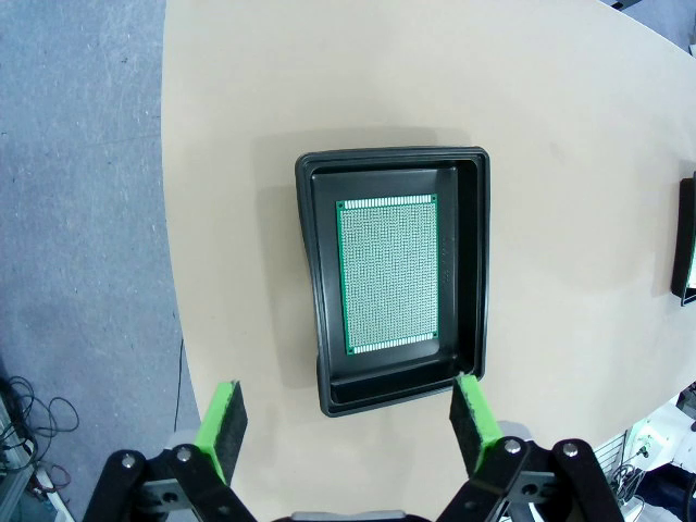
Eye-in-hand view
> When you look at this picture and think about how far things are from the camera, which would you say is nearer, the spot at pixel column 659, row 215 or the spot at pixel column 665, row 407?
The spot at pixel column 659, row 215, it seems.
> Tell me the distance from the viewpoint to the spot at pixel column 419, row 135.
Somewhere near 282 mm.
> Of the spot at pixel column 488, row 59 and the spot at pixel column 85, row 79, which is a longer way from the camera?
The spot at pixel column 85, row 79, it's more distant.
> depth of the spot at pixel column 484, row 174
Approximately 267 mm.
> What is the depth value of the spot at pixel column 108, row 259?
That's 1031 mm.
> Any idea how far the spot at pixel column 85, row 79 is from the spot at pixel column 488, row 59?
1146 mm
